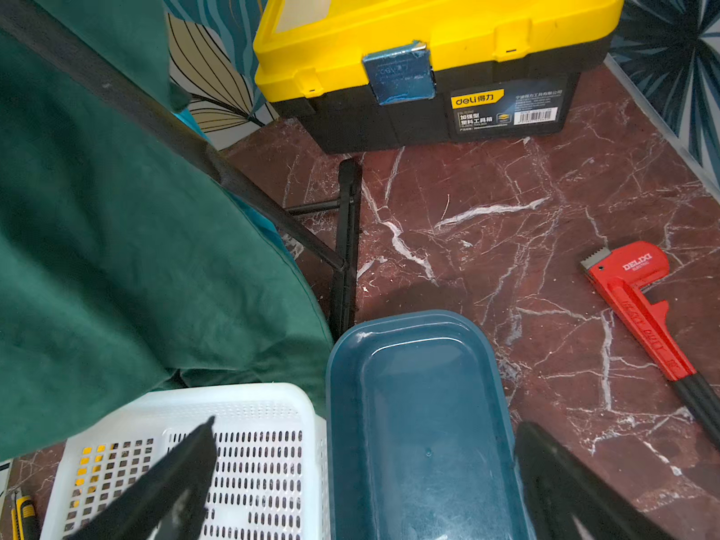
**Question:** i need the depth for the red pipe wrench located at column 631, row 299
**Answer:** 277 millimetres

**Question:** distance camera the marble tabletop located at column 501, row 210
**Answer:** 362 millimetres

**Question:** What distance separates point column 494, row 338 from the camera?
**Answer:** 324 millimetres

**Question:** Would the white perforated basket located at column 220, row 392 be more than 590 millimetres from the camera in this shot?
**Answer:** no

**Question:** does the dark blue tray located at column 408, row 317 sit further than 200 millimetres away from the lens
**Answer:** yes

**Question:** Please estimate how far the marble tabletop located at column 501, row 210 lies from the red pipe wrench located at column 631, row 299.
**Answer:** 150 millimetres

